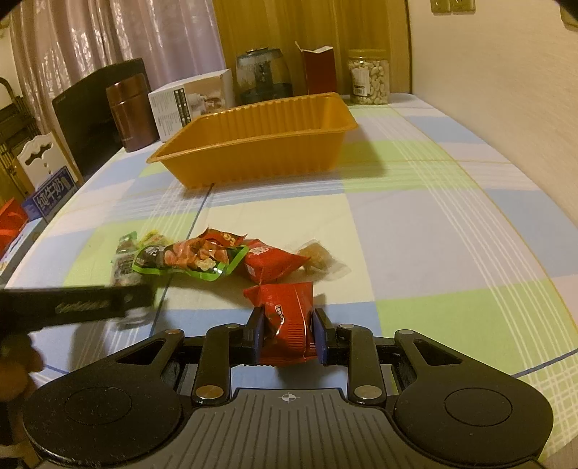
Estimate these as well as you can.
**Question:** Compared with the dark chair at pixel 90,108, is the red snack packet at pixel 287,320 farther from the camera? (Y/N)
**Answer:** N

**Question:** Depth check: is the orange tray at pixel 260,144 in front of the small brown sweet at pixel 318,261 from the camera's point of view? (Y/N)
**Answer:** N

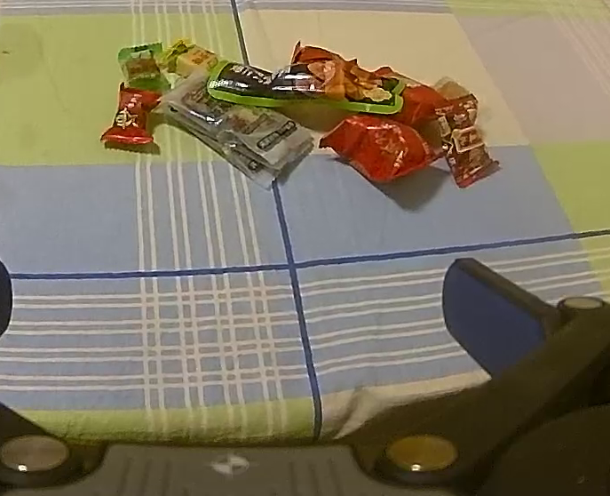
**Question:** Compared with the point at 65,140, is the point at 129,408 farther from the camera? (Y/N)
**Answer:** N

**Question:** Depth check: is the point at 233,440 in front of the point at 285,8 from the camera's point of view? (Y/N)
**Answer:** Y

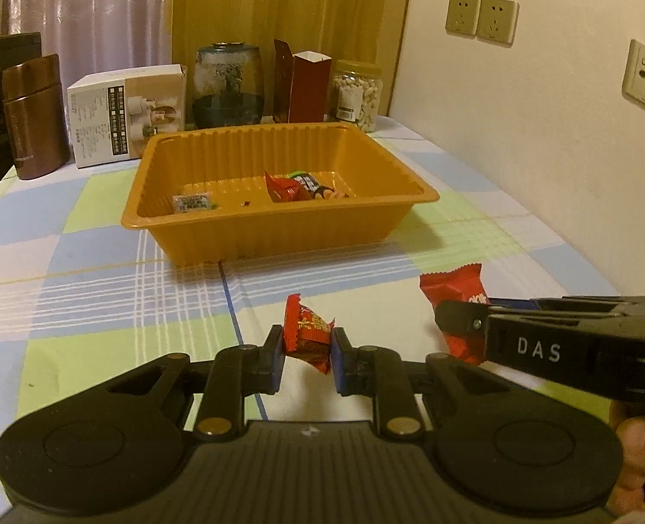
**Question:** Compared with the small red candy at pixel 308,334, is the red carton at pixel 302,87 farther from the camera? (Y/N)
**Answer:** Y

**Question:** Depth check: is the point at 233,60 in front of the point at 565,306 from the camera's point of view? (Y/N)
**Answer:** N

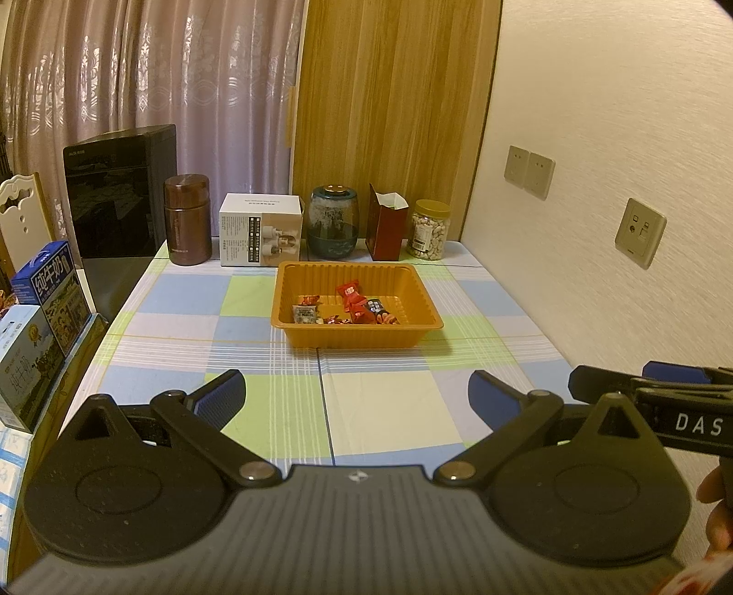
**Question:** Compared with the brown flask at pixel 188,222, is the black appliance at pixel 119,197 farther from the camera? (Y/N)
**Answer:** Y

**Question:** Depth check: is the point at 193,295 in front of the red carton at pixel 386,229 from the camera's point of view? (Y/N)
**Answer:** Y

